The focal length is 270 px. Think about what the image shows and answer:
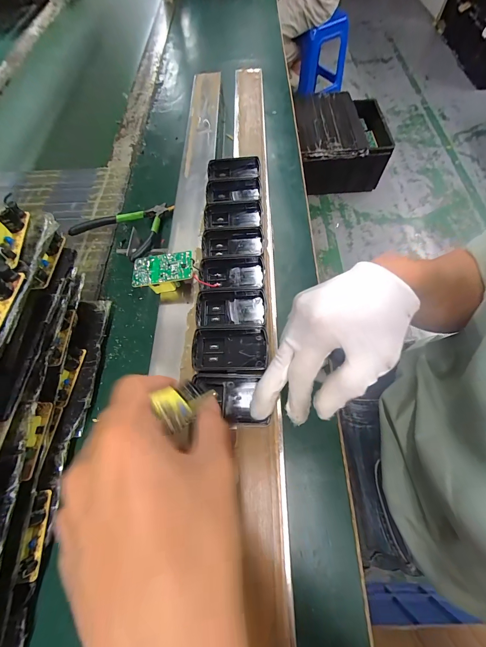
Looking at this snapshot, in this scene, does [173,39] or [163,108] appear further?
[173,39]

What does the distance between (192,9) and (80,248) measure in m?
0.879

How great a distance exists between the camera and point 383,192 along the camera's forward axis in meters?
1.472

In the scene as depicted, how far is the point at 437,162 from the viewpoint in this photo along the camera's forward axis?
157.1 centimetres

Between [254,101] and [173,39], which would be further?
[173,39]

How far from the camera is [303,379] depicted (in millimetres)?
208

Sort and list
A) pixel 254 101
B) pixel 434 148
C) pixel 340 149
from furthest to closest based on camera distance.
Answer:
1. pixel 434 148
2. pixel 340 149
3. pixel 254 101

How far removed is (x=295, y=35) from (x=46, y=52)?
131.7cm

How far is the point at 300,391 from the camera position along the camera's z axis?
212 millimetres

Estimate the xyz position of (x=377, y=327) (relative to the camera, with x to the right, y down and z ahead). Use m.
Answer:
(0.094, 0.003, 0.191)

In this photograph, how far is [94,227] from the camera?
1.259ft

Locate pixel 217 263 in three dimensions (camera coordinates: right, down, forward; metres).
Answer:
(-0.029, -0.067, 0.304)

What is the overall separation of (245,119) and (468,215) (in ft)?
4.785

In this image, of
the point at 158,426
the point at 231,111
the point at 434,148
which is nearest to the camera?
the point at 158,426

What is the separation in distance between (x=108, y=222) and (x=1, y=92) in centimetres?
52.7

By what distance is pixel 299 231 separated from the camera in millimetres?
396

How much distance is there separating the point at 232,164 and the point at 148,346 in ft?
0.891

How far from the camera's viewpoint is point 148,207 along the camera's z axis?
1.371ft

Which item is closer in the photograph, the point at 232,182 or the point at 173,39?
the point at 232,182

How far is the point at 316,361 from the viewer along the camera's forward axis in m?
0.202

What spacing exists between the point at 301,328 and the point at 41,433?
24.5 cm

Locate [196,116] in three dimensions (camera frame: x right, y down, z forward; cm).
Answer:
(-7.4, -33.1, 43.4)
